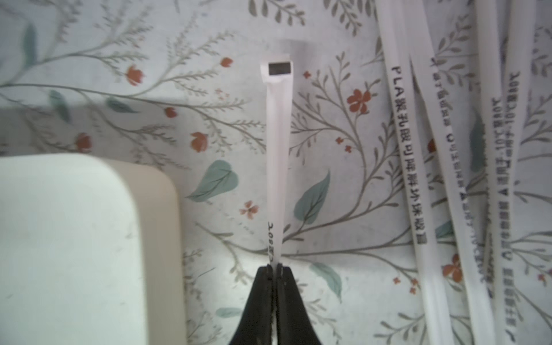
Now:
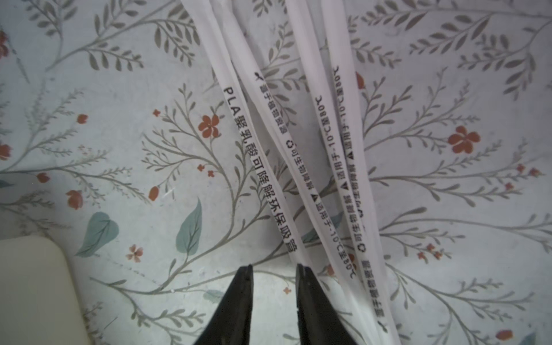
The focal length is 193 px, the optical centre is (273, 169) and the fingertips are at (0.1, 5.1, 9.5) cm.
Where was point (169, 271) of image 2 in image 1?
[280, 234]
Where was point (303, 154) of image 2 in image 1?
[459, 152]
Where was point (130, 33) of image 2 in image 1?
out of view
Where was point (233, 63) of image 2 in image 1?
[408, 43]
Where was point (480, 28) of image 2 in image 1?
out of view
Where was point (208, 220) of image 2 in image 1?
[333, 193]
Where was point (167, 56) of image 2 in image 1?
[332, 20]
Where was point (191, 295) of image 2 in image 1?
[297, 263]
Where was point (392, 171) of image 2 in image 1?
[535, 189]
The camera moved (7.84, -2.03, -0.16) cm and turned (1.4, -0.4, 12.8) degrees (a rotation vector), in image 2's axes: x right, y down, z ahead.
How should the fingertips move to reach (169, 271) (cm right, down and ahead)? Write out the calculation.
Same point in image 1: (280, 234)
Lens distortion: small
Corrected for the turn = (280, 234) rotated by (-1.4, 0.4, -12.8) degrees = (296, 236)
Parallax in x = 296 - 169 = 127 px
Pixels from centre = 296 - 273 = 23 px
Depth = (focal length · move right - pixels from centre · move ahead) / parallax = (193 · 7.84 - 23 · (-0.16)) / 127 = (1513.12 - (-3.68)) / 127 = 1516.8 / 127 = 11.9 cm
Right of the camera ≈ -6.4 cm
Down from the camera ≈ 5.9 cm
Offset = (right, down, depth) - fingertips = (-6.4, 5.9, 11.9) - (0.1, 5.1, 9.5) = (-6.5, 0.8, 2.4) cm
Between the fingers? no
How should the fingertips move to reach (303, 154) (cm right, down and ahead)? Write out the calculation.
Same point in image 1: (459, 152)
Lens distortion: small
Corrected for the turn = (459, 152) rotated by (-1.4, 0.4, -12.8) degrees = (453, 116)
Parallax in x = 453 - 303 = 150 px
Pixels from centre = 453 - 273 = 180 px
Depth = (focal length · move right - pixels from centre · move ahead) / parallax = (193 · 7.84 - 180 · (-0.16)) / 150 = (1513.12 - (-28.8)) / 150 = 1541.92 / 150 = 10.3 cm
Right of the camera = (x - centre x) · depth / focal length = (303 - 273) · 10.3 / 193 = 1.6 cm
Down from the camera = (y - centre y) · depth / focal length = (154 - 169) · 10.3 / 193 = -0.8 cm
Offset = (right, down, depth) - fingertips = (1.6, -0.8, 10.3) - (0.1, 5.1, 9.5) = (1.5, -5.9, 0.8) cm
Between the fingers? no
